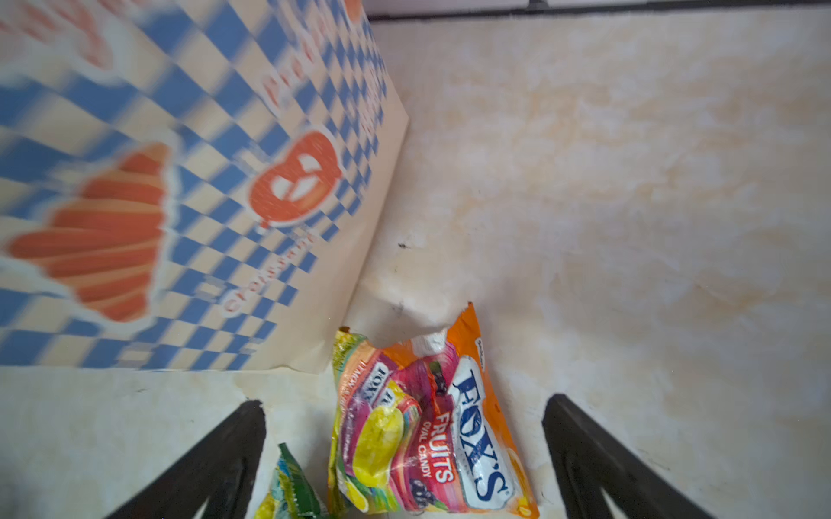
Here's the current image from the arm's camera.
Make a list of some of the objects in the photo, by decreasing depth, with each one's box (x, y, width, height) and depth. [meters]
- colorful candy packet: [329, 304, 210, 215], 0.198 m
- blue checkered paper box: [0, 0, 407, 371], 0.111 m

